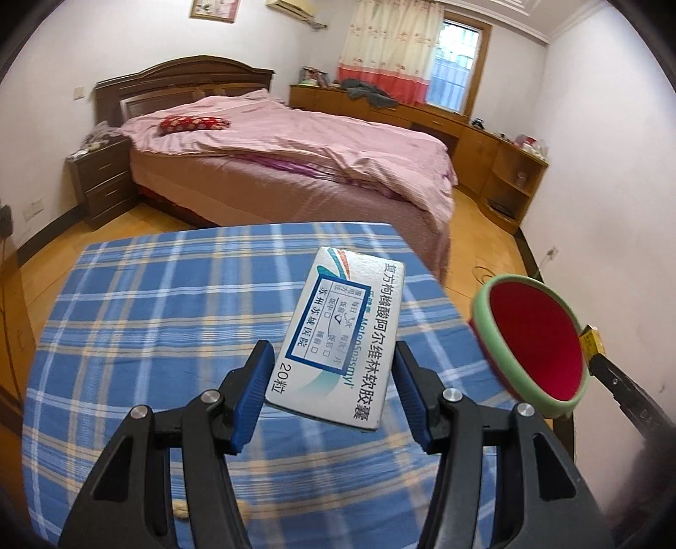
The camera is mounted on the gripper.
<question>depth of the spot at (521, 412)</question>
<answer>Estimated at 6.0 centimetres.</answer>
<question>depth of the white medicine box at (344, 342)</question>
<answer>Estimated at 11.2 centimetres.</answer>
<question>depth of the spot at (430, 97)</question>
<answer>Estimated at 266.9 centimetres.</answer>
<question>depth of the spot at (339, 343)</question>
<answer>Estimated at 11.2 centimetres.</answer>
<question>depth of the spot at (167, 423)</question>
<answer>Estimated at 6.2 centimetres.</answer>
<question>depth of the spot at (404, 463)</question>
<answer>Estimated at 16.9 centimetres.</answer>
